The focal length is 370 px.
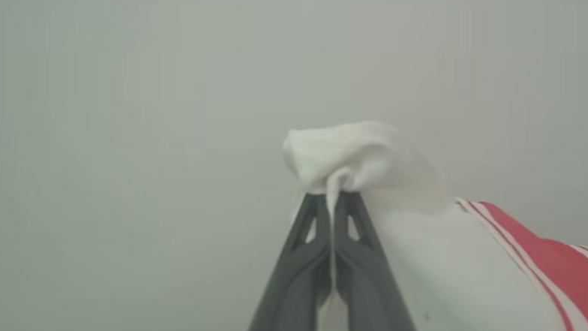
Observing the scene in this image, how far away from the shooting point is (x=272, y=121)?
1.469ft

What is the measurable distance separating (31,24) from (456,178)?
0.525 m

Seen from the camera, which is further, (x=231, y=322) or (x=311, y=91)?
(x=231, y=322)

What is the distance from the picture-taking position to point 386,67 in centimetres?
42.2

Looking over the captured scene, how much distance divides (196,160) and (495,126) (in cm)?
37.7

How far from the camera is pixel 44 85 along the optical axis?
17.49 inches

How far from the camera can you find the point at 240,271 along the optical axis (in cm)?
51.7

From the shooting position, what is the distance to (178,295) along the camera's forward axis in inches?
21.05

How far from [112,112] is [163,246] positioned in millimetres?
181

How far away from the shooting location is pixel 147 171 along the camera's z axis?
0.474 metres

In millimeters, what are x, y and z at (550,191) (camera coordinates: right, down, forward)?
(356, 37, 464)

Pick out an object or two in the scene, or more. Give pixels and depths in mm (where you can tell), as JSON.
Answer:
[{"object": "bunched white sleeve", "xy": [350, 156]}, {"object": "plain pale wall", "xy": [170, 58], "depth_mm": 430}]

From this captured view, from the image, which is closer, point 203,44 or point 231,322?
point 203,44

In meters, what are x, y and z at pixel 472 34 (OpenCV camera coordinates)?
(0.208, -0.154, 0.404)

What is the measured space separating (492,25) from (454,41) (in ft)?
0.159

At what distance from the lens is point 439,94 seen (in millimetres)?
429

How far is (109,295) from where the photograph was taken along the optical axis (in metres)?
0.540
